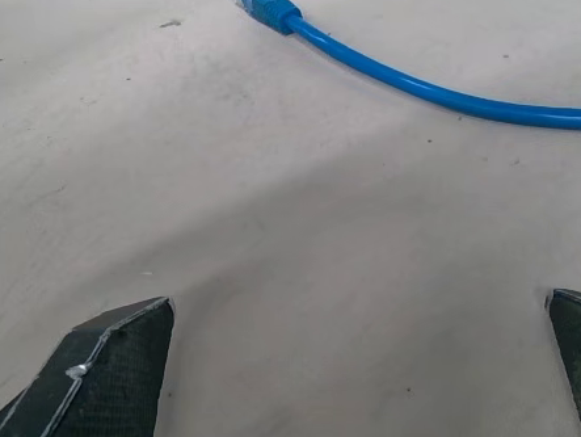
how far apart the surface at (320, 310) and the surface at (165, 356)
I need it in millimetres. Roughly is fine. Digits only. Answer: 33
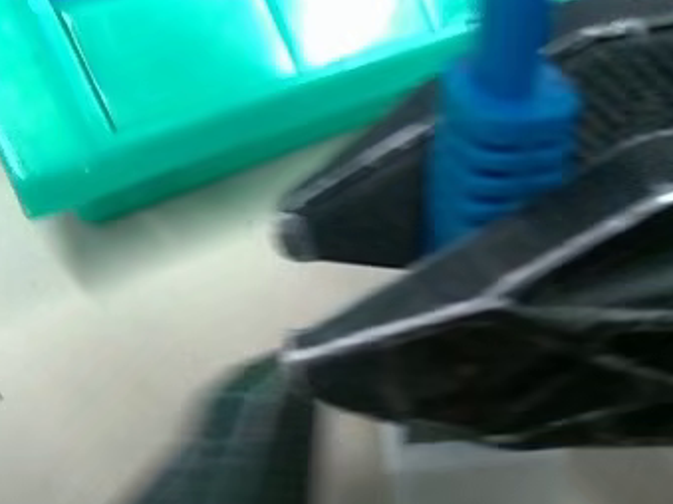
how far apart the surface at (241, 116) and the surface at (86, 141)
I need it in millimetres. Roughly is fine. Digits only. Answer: 26
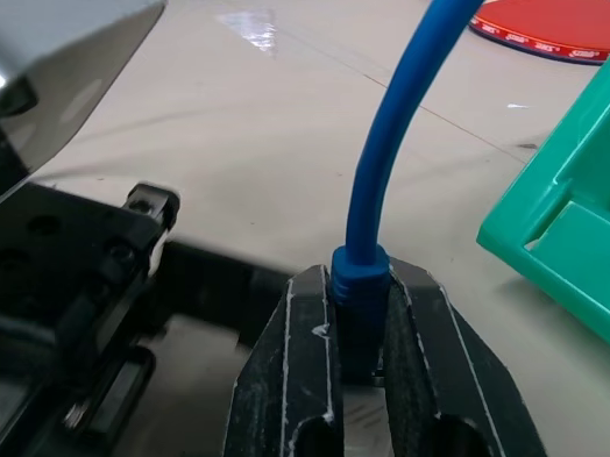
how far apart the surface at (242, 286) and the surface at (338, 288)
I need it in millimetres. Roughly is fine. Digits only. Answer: 45
